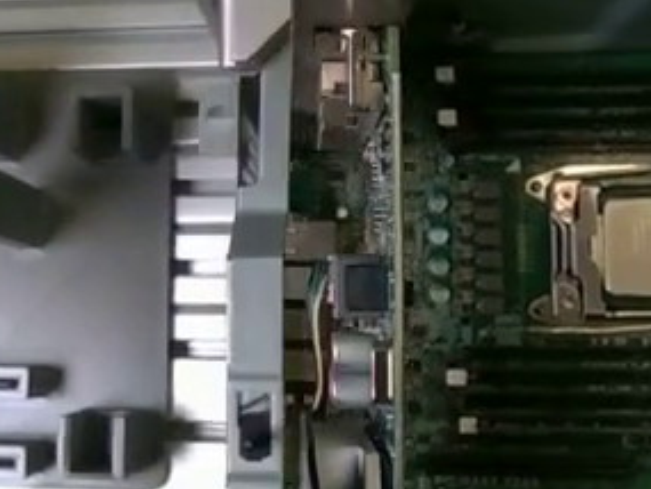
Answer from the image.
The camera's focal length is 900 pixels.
Depth estimate for the surface at (211, 341), please. Measure in m.
Answer:
That's 0.435 m.
The surface at (275, 286): more than 0.13 m from the lens or not? Yes or no?
Answer:
Yes.
the camera and the surface at (622, 444) less than 0.19 m apart? Yes or no?
Answer:
No.
Tell me the distance from the viewpoint to the surface at (106, 49). Measure in m.
Answer:
About 0.454 m from the camera.
Quick one: depth of the surface at (537, 250)? Measure in m.
Answer:
Depth: 0.413 m.
does the camera sit more than 0.9 m from the surface at (448, 487)
Yes or no?
Answer:
No.
Work out how far the surface at (533, 291) is from the camera's viewpoint. Measure in m.
Answer:
Somewhere near 0.412 m.
